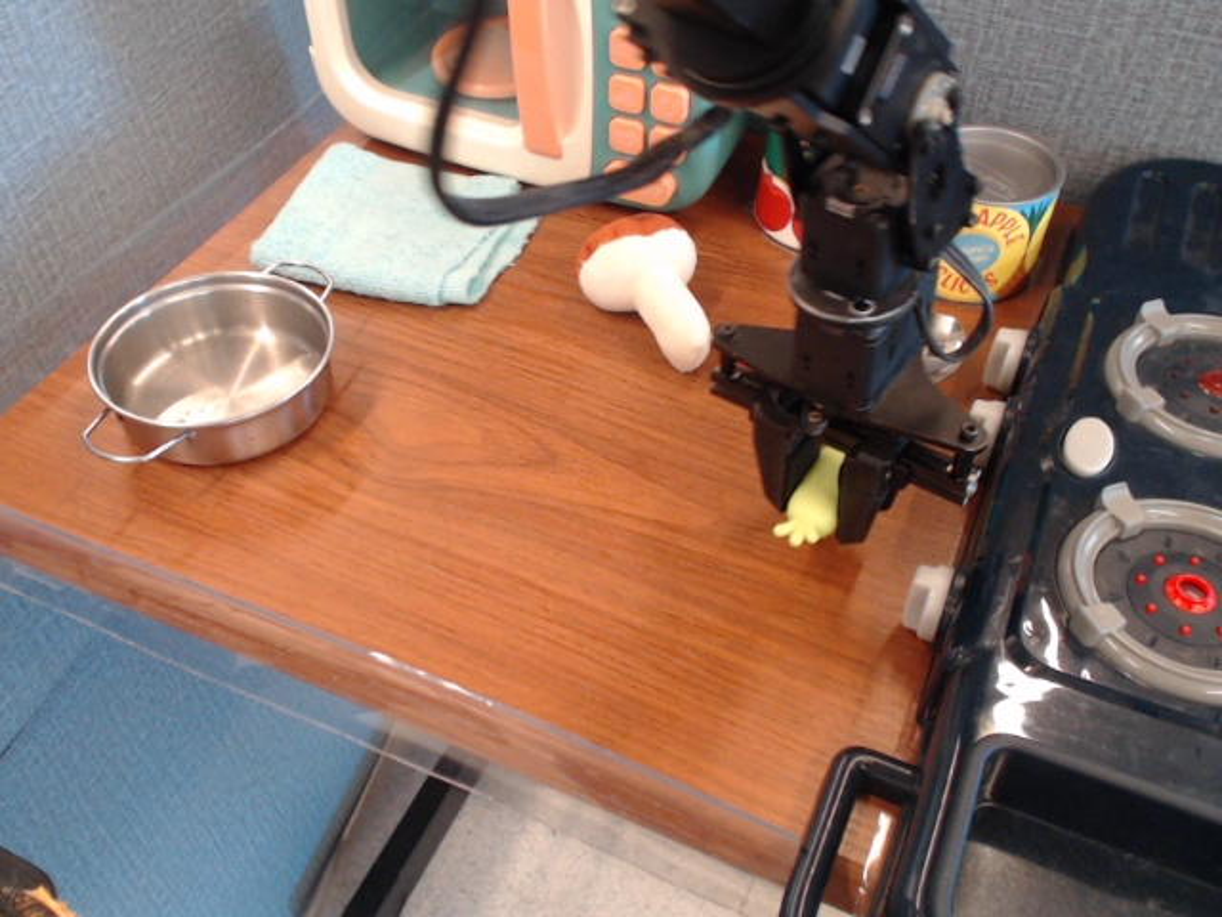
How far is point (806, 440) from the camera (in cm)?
43.0
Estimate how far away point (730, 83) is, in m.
0.247
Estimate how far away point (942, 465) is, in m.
0.389
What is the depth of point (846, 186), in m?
0.336
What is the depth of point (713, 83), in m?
0.249
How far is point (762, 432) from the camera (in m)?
0.415
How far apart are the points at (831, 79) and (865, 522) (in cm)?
18.6
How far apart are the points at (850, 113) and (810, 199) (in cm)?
5.8
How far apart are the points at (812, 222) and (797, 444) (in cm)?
10.3
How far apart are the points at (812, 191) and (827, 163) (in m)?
0.015
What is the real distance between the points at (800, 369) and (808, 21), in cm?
16.6
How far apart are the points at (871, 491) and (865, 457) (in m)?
0.015
